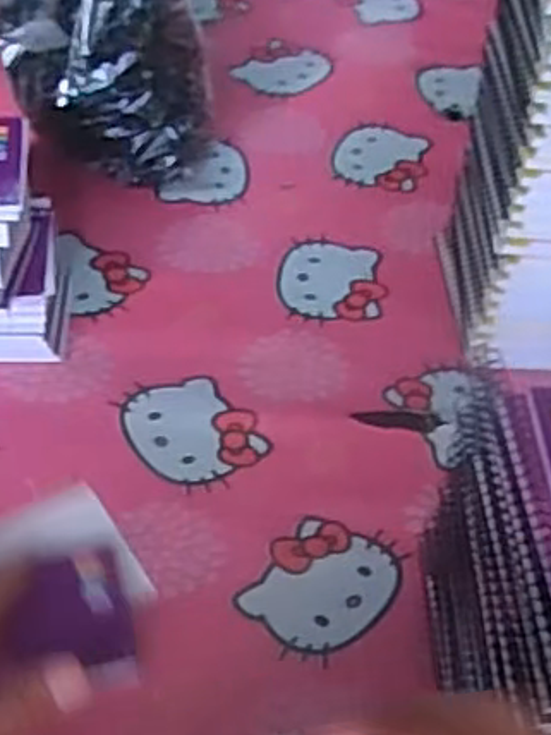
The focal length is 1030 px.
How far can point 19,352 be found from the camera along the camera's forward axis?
63.5 cm

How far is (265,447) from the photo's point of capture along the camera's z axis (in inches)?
24.09

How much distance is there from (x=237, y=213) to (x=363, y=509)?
0.282 meters

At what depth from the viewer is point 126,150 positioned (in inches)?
29.96

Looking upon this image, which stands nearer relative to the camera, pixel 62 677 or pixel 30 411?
pixel 62 677

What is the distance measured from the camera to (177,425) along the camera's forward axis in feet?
2.030

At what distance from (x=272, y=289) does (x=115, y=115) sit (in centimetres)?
16.2

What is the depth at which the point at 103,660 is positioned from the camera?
1.640 feet

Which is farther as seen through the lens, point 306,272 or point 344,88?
point 344,88

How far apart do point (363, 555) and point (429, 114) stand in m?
0.462

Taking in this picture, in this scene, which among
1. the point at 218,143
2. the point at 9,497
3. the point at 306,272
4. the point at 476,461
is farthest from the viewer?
the point at 218,143

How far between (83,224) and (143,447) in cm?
21.0

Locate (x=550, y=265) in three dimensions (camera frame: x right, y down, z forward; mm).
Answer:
(161, -59, 612)

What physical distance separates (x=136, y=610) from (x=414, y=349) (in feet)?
0.865

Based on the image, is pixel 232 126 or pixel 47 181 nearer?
pixel 47 181

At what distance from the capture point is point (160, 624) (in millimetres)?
519

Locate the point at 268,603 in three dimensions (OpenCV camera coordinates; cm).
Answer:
(-0.4, 12.4, 53.2)

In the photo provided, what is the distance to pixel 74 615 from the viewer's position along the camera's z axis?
51.2 centimetres

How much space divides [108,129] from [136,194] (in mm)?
50

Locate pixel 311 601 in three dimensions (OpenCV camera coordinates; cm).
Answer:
(1.9, 12.4, 53.5)

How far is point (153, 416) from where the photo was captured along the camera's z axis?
62.3 centimetres

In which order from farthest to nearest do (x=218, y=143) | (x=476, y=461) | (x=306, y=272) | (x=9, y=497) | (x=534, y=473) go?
(x=218, y=143) > (x=306, y=272) > (x=9, y=497) > (x=476, y=461) > (x=534, y=473)

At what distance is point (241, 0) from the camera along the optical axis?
0.998m
